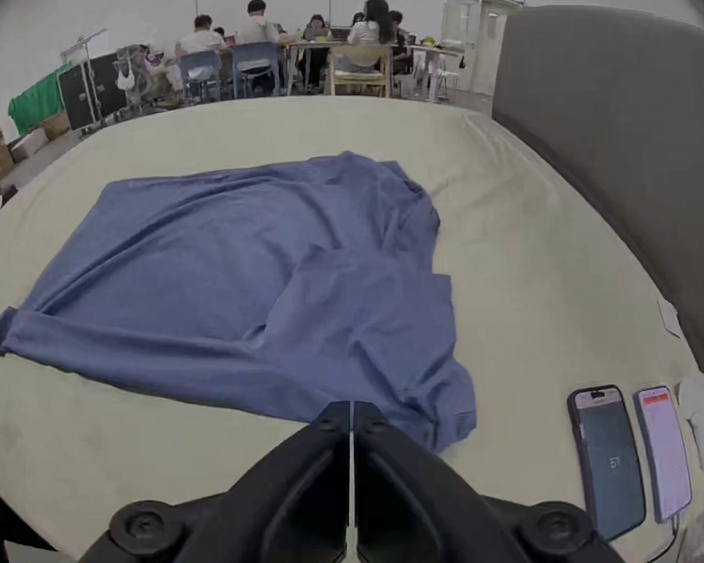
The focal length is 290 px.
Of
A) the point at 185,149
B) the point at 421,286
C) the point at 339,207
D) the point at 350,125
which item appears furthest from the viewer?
the point at 350,125

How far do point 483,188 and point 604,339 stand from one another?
36.4 cm

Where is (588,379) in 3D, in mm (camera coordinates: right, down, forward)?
(261, 107, 246)

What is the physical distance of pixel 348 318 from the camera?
28.5cm

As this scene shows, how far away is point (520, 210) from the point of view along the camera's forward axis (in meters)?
0.484

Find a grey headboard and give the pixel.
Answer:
(661,210)

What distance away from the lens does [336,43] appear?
95.60 inches

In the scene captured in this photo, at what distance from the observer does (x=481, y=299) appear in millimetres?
327

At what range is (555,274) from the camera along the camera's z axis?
366mm

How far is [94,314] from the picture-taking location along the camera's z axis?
0.280 m

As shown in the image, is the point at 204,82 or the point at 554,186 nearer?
the point at 554,186

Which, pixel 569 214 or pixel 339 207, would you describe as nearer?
pixel 339 207

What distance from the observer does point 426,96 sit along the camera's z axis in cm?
341.9

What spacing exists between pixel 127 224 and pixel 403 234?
469 millimetres

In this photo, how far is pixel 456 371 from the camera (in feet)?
0.770

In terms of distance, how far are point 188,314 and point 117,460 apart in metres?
0.171

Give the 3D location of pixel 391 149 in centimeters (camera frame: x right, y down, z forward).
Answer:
(9.4, -31.2, 65.1)

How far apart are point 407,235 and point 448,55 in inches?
117.84
